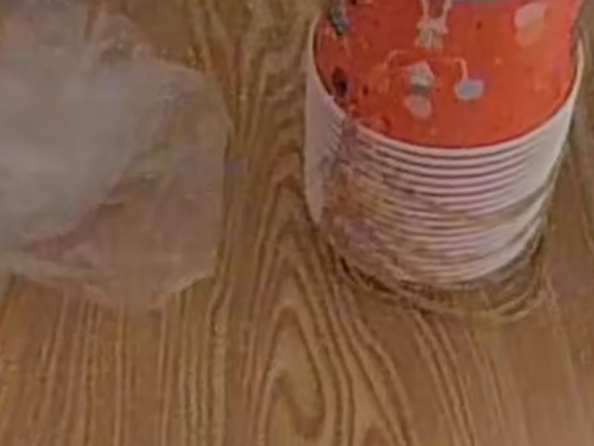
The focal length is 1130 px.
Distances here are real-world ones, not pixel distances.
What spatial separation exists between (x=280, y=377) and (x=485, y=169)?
0.176 m

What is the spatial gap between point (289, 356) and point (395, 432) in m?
0.079

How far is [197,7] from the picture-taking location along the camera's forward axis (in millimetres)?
842

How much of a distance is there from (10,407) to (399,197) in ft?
0.832

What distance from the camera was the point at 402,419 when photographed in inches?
26.56

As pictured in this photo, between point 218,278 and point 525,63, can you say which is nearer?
point 525,63

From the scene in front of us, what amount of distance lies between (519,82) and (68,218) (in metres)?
0.289

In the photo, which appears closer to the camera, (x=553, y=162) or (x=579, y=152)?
(x=553, y=162)

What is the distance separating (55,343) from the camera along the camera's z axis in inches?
27.49

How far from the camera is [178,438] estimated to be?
0.666 metres

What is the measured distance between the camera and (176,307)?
0.703m

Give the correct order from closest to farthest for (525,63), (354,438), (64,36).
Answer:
(525,63) < (354,438) < (64,36)

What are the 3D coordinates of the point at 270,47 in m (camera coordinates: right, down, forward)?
(-0.020, -0.131, 0.849)

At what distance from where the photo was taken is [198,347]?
0.694 metres

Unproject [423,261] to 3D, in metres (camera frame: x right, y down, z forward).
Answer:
(0.077, 0.023, 0.686)

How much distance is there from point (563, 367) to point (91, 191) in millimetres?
310

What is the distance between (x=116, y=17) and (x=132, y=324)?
223mm

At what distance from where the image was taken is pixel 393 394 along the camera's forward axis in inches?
26.89

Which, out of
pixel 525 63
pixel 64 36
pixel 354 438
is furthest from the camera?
pixel 64 36

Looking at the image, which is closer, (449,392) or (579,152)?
(449,392)

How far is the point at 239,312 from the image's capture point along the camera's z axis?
0.707 metres

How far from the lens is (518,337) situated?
0.707 metres

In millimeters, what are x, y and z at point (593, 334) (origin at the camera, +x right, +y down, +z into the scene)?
(187, 71, 709)
